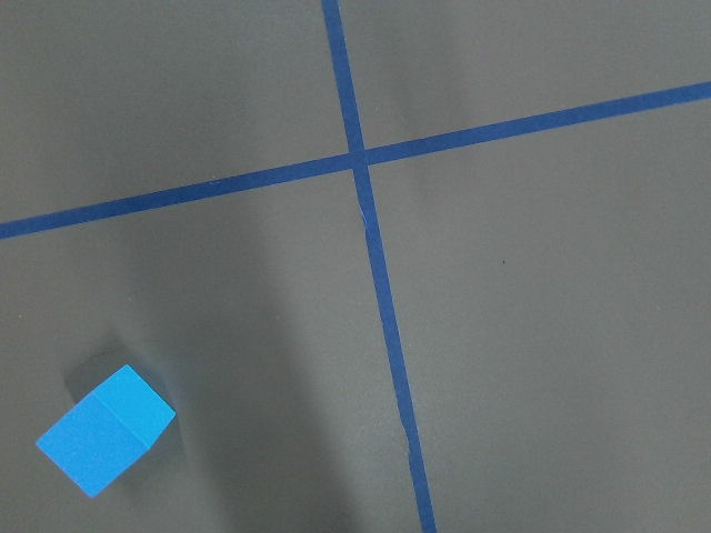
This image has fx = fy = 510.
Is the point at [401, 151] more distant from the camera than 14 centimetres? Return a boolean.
True
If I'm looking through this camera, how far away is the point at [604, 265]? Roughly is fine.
34 centimetres.
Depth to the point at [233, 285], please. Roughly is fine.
35 centimetres.
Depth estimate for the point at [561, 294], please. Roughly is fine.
35 centimetres.
